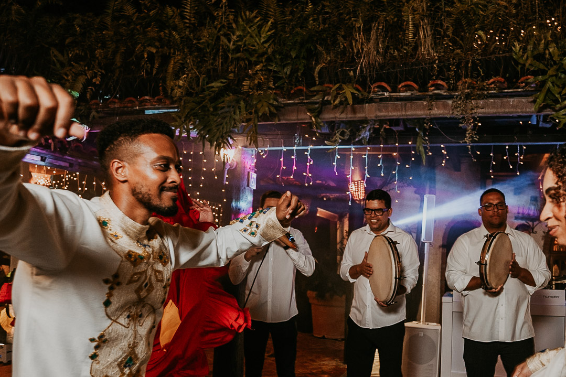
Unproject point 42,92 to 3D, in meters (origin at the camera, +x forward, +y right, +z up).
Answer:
(1.14, -0.49, 0.19)

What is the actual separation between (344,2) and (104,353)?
14.2 ft

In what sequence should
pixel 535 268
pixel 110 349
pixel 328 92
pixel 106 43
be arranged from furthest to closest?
pixel 106 43 > pixel 328 92 > pixel 535 268 > pixel 110 349

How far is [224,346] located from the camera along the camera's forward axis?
6.14 m

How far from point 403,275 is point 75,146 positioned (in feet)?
20.8

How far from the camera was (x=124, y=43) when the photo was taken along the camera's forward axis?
19.5 ft

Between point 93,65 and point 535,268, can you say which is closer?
point 535,268

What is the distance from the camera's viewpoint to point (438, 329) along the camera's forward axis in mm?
5921

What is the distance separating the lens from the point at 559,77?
4.04 metres

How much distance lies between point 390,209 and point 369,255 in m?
0.48

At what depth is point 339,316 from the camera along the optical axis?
9358 millimetres

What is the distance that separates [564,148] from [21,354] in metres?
1.91

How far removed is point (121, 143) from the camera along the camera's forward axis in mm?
2034

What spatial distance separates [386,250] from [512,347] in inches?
53.4

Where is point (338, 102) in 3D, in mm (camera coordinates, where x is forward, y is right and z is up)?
(4929, 552, 832)

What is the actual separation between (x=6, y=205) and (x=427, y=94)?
13.4 ft

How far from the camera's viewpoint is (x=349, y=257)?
185 inches

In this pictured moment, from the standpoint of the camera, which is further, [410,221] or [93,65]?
[410,221]

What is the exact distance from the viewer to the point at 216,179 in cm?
891

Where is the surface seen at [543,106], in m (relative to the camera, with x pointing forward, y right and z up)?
(4.17, 2.29, 0.73)

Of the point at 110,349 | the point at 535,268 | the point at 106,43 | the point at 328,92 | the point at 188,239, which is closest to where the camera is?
the point at 110,349

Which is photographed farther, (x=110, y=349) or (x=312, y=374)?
(x=312, y=374)

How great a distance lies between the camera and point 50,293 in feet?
5.70
